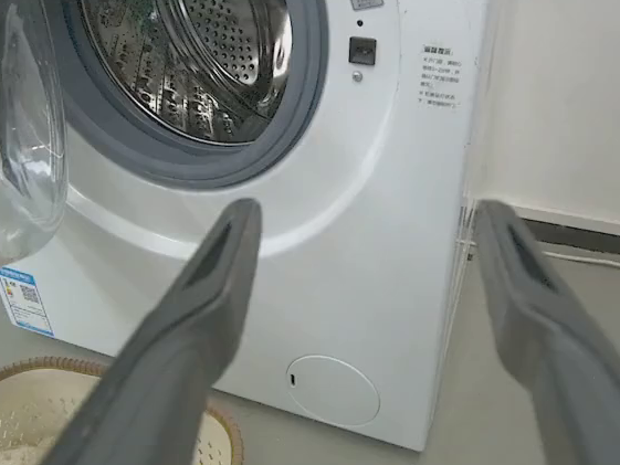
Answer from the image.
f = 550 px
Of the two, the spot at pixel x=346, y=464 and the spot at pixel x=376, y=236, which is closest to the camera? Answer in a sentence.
That would be the spot at pixel x=376, y=236.
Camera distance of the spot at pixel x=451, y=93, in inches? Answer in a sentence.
It's 15.9 inches away.
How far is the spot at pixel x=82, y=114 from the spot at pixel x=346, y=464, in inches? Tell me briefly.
Just about 19.7 inches.
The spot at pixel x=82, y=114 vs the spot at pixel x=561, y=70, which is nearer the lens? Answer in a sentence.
The nearer one is the spot at pixel x=82, y=114.
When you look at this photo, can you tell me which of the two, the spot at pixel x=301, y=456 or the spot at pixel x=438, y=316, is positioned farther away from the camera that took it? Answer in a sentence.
The spot at pixel x=301, y=456 is the more distant one.
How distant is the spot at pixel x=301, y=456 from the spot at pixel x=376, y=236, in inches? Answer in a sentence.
It comes to 12.9 inches.
